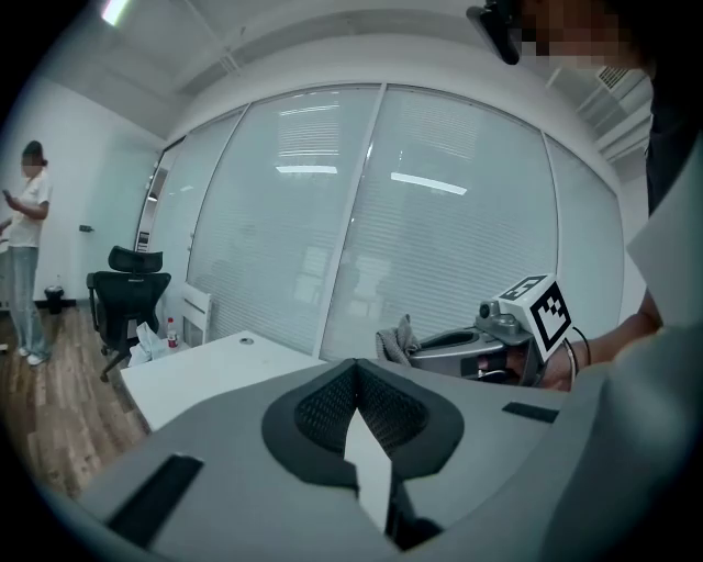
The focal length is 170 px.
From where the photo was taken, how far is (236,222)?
808 mm

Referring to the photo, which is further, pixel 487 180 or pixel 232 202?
pixel 232 202

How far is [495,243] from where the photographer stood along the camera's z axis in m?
0.572

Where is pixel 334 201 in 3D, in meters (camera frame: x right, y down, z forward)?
(-0.083, -0.354, 0.707)

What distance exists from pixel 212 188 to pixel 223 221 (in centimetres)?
34.5

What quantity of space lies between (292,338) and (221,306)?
0.513 metres

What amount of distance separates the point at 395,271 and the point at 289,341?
58.6 centimetres

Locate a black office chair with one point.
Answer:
(126, 291)

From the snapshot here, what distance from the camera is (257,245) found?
0.776 meters

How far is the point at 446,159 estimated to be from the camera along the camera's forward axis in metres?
0.611

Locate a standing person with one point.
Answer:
(25, 262)

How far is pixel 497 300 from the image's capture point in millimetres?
165

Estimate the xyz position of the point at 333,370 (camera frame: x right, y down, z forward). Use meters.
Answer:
(-0.011, 0.053, 0.088)

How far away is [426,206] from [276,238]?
704 millimetres

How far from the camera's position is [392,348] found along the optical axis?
0.150m

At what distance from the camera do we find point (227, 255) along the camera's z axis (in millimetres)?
815

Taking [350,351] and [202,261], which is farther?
[202,261]

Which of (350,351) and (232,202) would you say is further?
(232,202)

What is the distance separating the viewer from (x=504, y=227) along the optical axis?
56.2 cm
